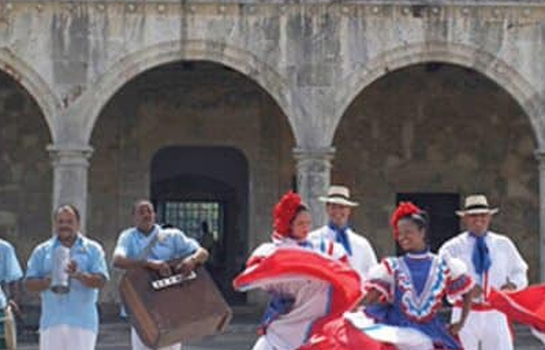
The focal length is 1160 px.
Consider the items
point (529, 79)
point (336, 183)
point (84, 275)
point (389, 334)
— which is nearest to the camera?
point (389, 334)

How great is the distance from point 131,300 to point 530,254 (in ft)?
42.1

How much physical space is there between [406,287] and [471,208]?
5.48ft

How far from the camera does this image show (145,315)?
26.3 ft

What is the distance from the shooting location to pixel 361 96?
19922 mm

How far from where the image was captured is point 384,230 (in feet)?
65.4

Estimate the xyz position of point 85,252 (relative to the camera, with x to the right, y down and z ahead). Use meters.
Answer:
(-1.28, 0.53, 8.12)

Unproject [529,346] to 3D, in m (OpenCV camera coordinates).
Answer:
(3.50, 2.34, 15.61)

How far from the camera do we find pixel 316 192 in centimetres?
1611

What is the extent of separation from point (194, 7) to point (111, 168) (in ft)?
15.2

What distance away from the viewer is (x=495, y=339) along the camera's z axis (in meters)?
8.05

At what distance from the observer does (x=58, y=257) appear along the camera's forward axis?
8.10 m

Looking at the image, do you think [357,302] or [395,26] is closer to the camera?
[357,302]

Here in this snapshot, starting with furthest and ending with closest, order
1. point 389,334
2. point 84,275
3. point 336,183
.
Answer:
1. point 336,183
2. point 84,275
3. point 389,334

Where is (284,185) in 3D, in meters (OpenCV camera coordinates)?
(0.21, 0.17, 19.71)

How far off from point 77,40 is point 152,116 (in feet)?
12.8

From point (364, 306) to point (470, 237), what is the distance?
174 cm

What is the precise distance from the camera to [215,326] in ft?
26.8

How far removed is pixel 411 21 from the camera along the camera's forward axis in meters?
16.1

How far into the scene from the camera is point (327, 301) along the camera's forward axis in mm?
7682

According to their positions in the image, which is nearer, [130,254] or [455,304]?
[455,304]

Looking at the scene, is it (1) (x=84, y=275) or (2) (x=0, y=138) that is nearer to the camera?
(1) (x=84, y=275)

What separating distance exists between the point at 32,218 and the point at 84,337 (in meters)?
12.3
